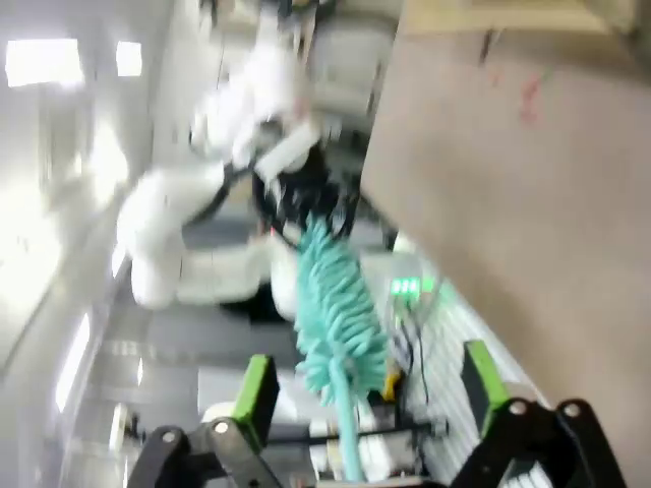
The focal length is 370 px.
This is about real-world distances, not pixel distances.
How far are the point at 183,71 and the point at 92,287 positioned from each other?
329.9 cm

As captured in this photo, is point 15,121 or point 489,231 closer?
point 489,231

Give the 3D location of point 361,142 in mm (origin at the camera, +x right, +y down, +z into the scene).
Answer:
(323, -812, 2620)

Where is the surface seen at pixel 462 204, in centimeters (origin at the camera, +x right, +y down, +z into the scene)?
(24.6, -8.3, 59.4)

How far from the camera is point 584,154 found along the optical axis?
352mm

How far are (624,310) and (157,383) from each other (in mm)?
3404

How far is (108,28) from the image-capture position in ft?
8.223

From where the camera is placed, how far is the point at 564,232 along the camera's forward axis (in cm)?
38.8

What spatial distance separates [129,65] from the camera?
11.000ft

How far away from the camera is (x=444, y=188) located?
0.648 meters

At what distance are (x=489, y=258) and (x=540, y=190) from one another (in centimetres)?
13.7

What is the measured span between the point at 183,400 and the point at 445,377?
9.124 feet

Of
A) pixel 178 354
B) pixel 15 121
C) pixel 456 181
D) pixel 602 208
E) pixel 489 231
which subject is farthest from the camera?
pixel 178 354

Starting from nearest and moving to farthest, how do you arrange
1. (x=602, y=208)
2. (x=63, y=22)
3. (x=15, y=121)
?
(x=602, y=208) < (x=15, y=121) < (x=63, y=22)

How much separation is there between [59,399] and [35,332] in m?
0.667

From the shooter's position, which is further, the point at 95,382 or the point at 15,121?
the point at 95,382

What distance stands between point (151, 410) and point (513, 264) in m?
3.093

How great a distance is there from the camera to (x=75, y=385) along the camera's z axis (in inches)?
98.78

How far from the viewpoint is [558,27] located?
21.9 cm

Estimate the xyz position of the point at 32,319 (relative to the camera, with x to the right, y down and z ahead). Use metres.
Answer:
(-1.957, 0.455, 1.974)

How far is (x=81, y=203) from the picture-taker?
2.808 metres

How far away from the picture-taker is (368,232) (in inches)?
94.34

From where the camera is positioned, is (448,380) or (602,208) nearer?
(602,208)
